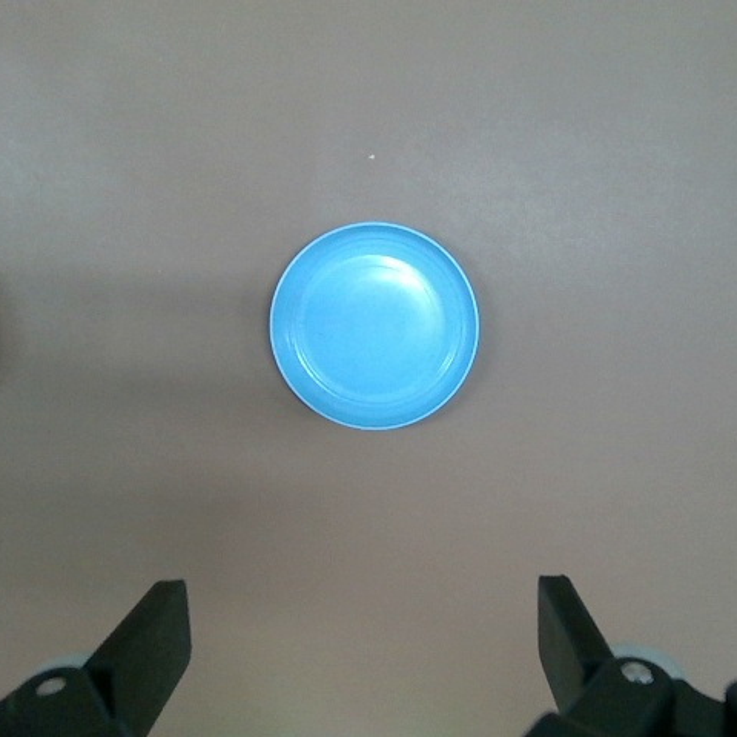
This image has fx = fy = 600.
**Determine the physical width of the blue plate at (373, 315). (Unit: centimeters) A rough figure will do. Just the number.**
20

